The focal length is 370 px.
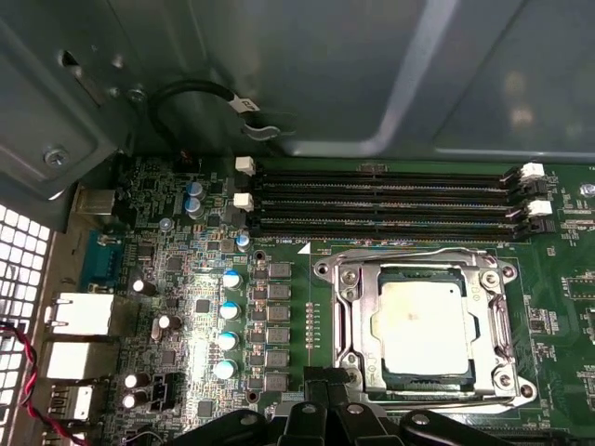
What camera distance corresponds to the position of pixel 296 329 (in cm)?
17.7

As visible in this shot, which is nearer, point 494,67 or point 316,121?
point 494,67

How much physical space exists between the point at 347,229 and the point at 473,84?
86mm

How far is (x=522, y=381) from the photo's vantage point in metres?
0.169

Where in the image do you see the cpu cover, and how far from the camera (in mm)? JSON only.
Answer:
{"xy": [352, 311], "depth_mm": 175}

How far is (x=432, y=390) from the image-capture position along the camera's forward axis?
0.167 metres

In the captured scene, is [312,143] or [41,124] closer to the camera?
[41,124]

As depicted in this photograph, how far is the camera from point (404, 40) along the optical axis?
13.3 centimetres

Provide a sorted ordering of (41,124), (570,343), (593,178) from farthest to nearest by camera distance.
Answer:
(593,178) > (570,343) > (41,124)

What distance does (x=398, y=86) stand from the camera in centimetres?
15.5

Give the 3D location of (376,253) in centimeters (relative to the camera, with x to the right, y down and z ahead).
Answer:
(4.0, 1.3, 18.8)

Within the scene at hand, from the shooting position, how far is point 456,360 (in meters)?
0.166

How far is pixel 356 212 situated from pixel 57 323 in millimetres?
145

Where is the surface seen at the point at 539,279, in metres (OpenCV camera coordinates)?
(0.123, 0.026, 0.186)

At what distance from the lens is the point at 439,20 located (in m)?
0.122

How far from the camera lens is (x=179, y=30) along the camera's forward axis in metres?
0.129

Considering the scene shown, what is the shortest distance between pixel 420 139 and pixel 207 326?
143 mm

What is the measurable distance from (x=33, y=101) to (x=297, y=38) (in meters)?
0.089
